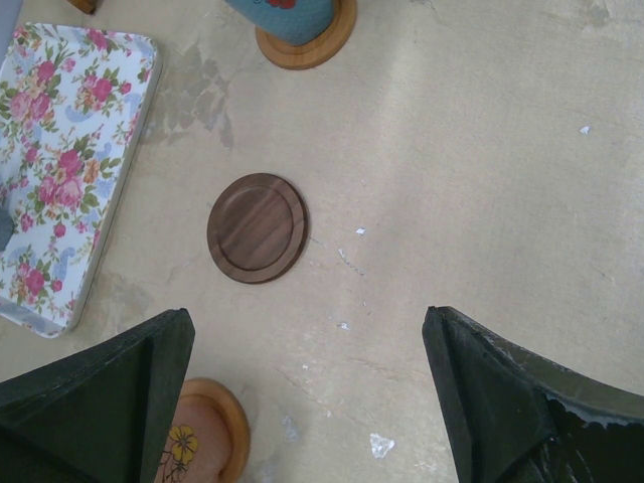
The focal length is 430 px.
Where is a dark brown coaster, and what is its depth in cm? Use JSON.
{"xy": [259, 216], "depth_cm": 34.8}
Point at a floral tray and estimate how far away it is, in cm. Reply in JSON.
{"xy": [54, 146], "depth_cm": 44.2}
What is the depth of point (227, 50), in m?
0.39
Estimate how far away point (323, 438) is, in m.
0.31
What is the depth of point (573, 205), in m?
0.28
